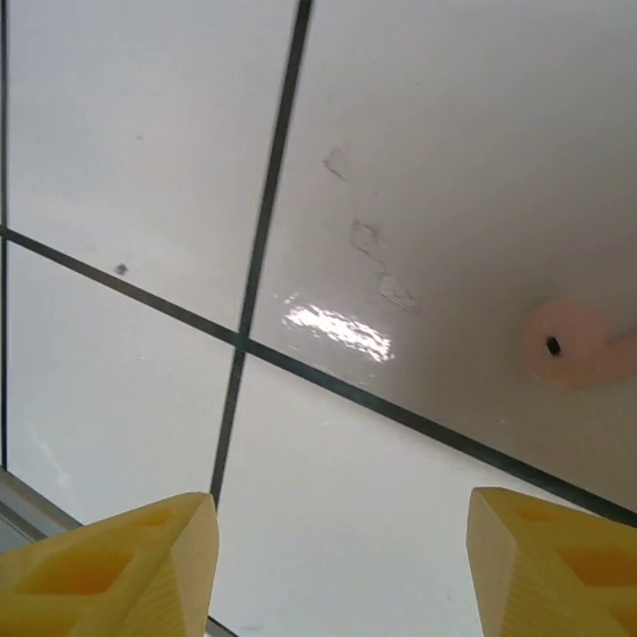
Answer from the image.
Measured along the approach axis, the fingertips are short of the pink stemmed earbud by 1.9 centimetres.
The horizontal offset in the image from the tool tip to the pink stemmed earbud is 4.9 centimetres to the right.
